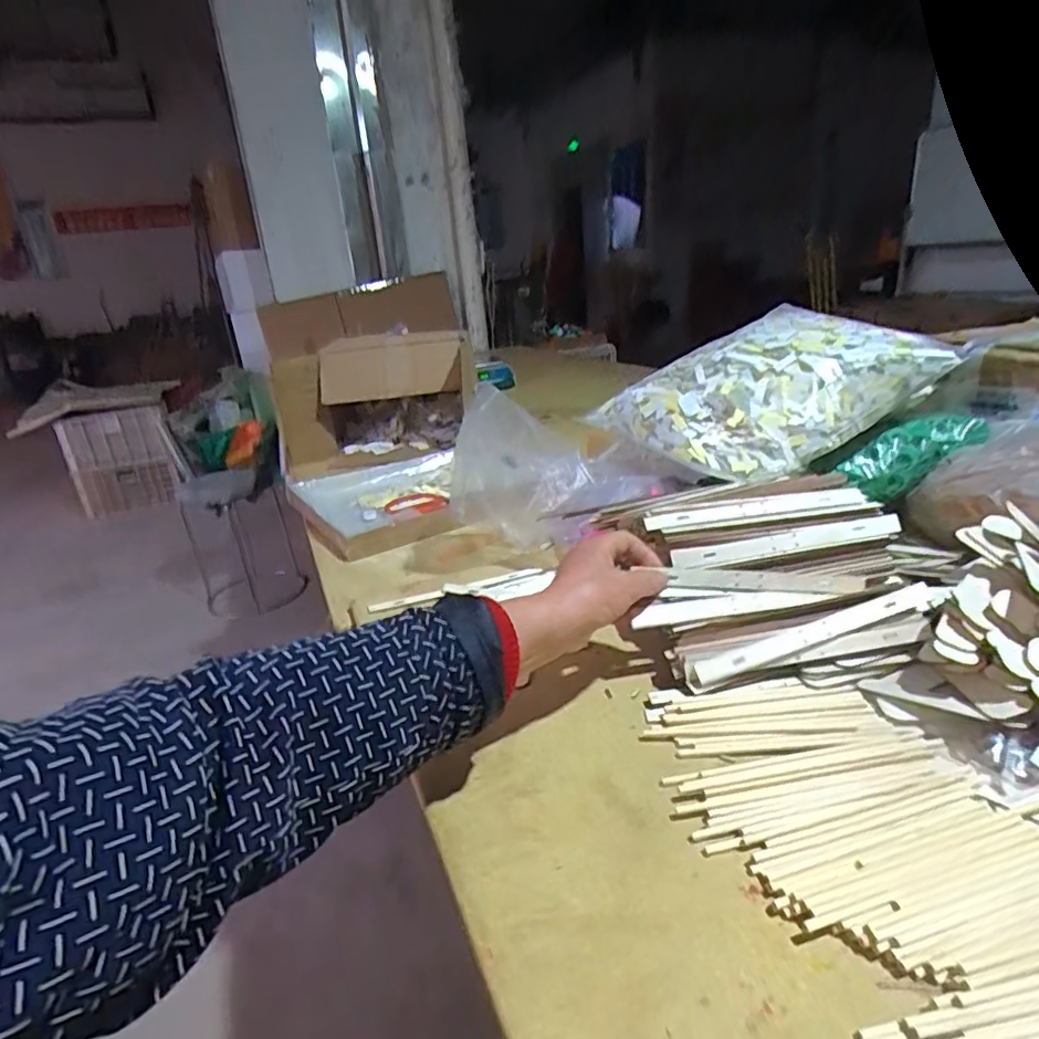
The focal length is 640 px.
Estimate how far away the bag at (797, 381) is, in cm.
78.6
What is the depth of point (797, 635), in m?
0.505
